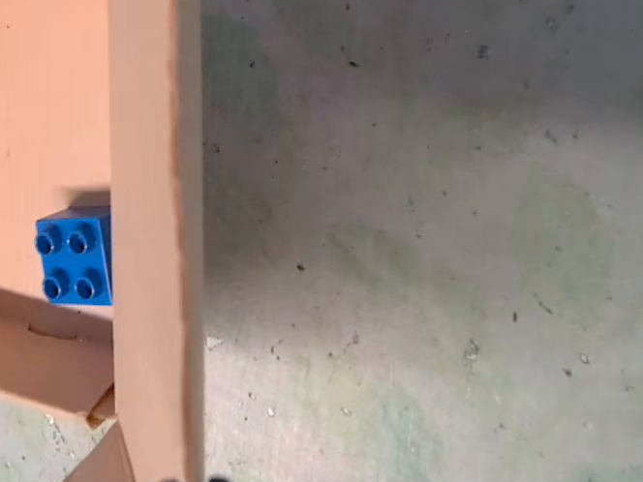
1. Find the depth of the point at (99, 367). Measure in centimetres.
Approximately 25.4 centimetres.
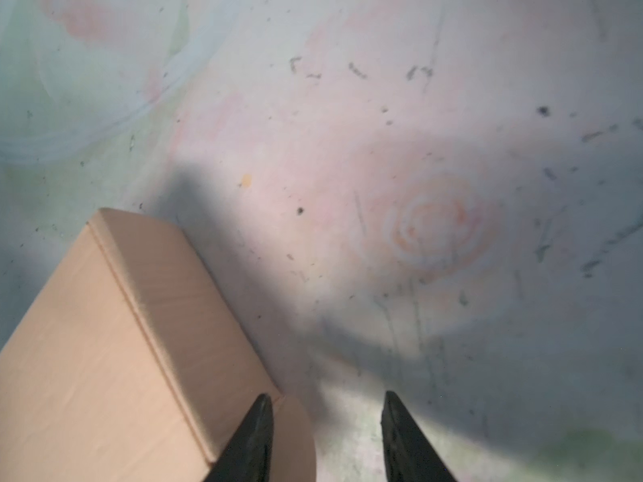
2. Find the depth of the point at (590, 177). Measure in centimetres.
Approximately 9.0 centimetres.
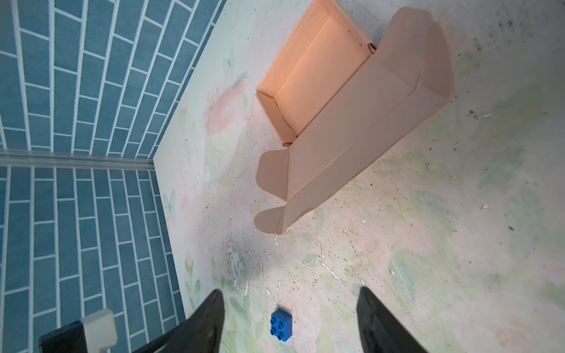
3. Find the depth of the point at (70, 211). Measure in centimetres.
Approximately 59.3 centimetres.
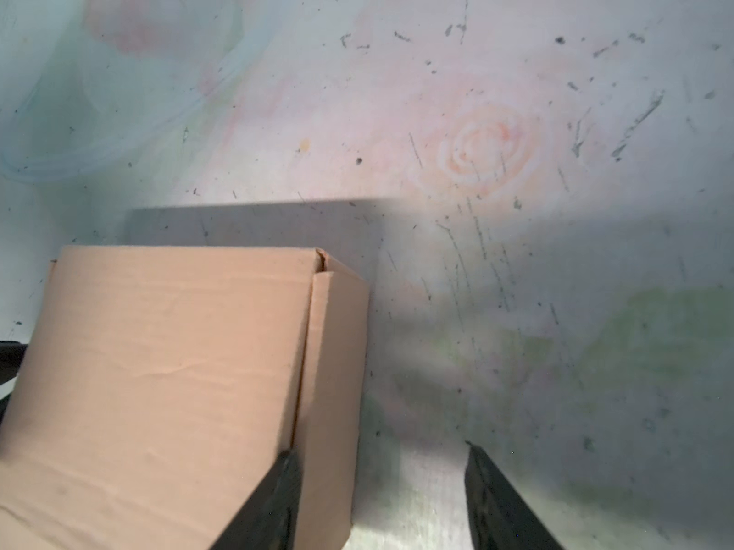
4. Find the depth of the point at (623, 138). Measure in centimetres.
Approximately 11.9 centimetres.
